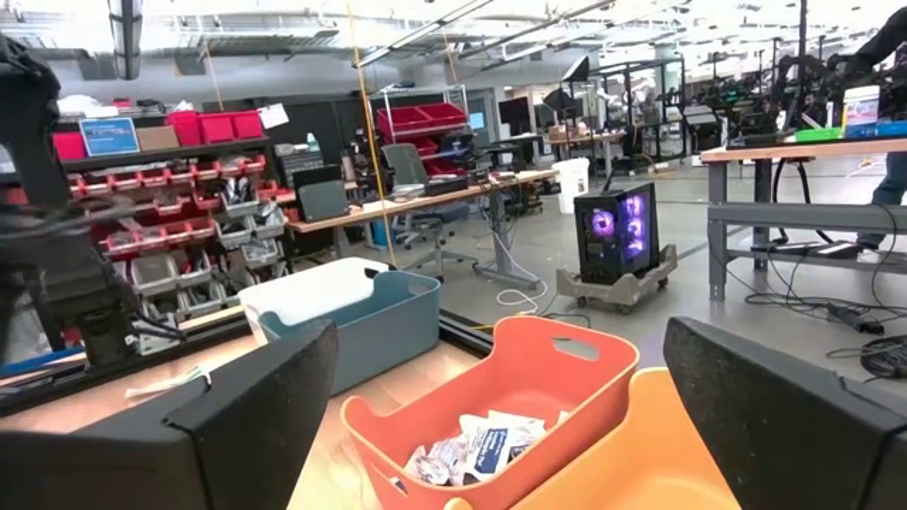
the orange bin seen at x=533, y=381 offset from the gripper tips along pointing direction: 10.8 in
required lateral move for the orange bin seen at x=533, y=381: right
